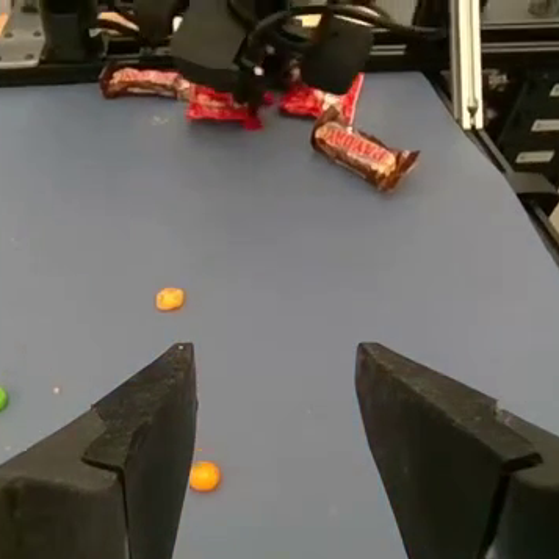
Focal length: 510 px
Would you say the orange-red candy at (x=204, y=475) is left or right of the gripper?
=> Going by the photo, left.
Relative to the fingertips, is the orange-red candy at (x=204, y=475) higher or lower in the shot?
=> The orange-red candy at (x=204, y=475) is lower in the shot.
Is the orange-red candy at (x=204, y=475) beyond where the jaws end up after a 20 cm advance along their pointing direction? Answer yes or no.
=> No.
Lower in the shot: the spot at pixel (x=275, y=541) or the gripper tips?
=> The spot at pixel (x=275, y=541) is lower in the shot.
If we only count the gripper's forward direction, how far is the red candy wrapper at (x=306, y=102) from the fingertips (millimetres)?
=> About 403 mm along the axis.
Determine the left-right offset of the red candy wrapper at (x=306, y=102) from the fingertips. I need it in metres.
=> Roughly 0.058 m to the right.
